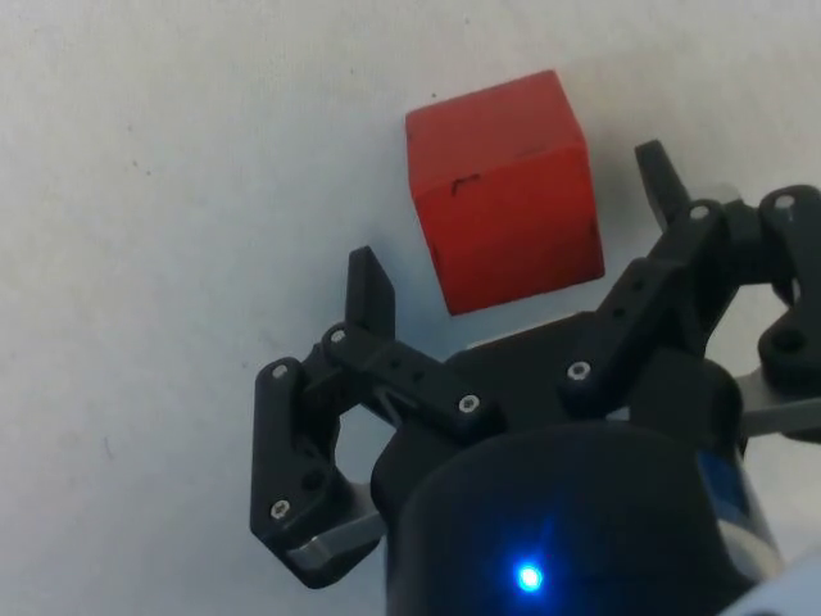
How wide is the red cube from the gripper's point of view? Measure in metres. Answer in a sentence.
The red cube measures 0.050 m across.
